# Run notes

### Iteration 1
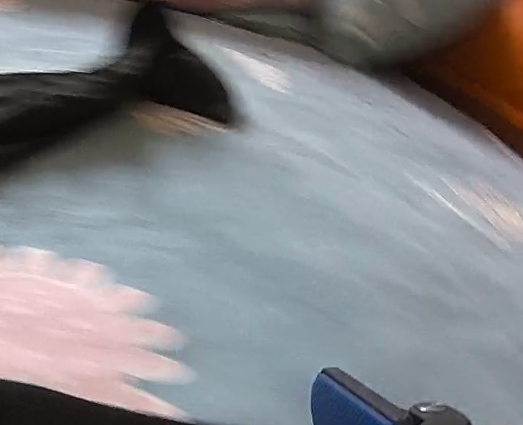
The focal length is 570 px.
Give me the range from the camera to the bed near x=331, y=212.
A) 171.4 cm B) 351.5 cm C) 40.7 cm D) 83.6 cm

C)

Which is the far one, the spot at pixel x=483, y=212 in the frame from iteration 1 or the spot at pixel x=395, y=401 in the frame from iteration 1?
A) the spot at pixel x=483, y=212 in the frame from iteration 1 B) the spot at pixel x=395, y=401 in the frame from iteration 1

A)

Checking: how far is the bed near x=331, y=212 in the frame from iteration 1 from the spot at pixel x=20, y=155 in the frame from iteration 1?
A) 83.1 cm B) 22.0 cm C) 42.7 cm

B)


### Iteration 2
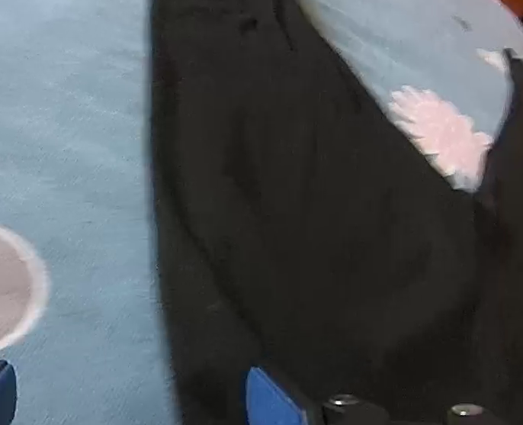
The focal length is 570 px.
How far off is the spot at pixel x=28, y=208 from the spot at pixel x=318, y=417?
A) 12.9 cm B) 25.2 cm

A)


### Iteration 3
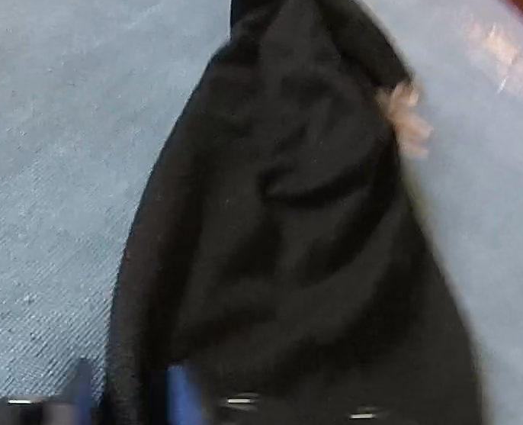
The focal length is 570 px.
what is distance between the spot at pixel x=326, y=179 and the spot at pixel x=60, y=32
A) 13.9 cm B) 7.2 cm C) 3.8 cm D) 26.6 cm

A)

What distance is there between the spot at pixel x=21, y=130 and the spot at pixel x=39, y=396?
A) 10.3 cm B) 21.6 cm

A)

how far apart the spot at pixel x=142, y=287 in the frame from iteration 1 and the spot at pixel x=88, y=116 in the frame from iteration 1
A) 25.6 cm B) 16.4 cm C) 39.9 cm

B)


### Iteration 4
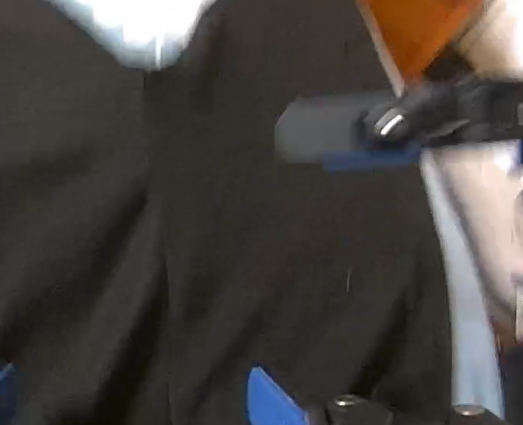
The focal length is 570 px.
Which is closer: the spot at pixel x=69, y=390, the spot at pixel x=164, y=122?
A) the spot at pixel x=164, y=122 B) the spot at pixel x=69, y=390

B)

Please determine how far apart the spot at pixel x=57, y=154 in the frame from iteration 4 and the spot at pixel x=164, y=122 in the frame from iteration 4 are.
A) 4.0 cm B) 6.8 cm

B)

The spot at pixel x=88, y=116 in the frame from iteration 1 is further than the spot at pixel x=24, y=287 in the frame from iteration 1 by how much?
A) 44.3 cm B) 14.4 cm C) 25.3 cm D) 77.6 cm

B)

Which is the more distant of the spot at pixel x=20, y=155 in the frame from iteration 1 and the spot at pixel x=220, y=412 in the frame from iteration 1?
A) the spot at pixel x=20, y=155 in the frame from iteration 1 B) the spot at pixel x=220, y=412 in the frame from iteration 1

A)

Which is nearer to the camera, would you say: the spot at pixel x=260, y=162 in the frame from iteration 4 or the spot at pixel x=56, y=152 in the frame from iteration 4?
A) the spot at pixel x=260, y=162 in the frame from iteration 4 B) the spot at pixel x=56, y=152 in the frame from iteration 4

B)

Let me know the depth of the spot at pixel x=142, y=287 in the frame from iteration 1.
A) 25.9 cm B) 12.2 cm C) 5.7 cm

A)

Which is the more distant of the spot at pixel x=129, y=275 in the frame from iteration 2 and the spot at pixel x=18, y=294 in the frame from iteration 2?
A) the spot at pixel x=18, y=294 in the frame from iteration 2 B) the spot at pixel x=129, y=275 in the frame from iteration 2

B)

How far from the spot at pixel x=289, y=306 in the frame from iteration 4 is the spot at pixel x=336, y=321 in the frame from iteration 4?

2.8 cm

